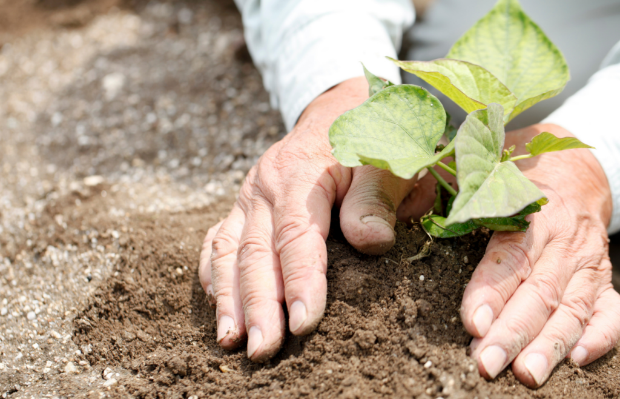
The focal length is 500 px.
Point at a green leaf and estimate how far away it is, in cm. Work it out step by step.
Position in the image: (462, 82)
Edge pixels: (392, 60), (516, 102)
Span in the image = sqrt((516 - 392)^2 + (102 - 60)^2) = 131 px
Physical span: about 7.0 cm
Distance from the camera = focal length * physical span / span in the image = 500 * 7.0 / 131 = 26.7 cm
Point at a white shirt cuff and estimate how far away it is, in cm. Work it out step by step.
Position in the image: (330, 59)
Edge pixels: (272, 93), (384, 28)
Span in the image = sqrt((384 - 272)^2 + (93 - 28)^2) = 129 px
Physical span: about 10.2 cm
Distance from the camera = focal length * physical span / span in the image = 500 * 10.2 / 129 = 39.5 cm
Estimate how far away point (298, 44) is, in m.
0.408
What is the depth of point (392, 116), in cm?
25.2
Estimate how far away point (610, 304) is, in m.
0.298
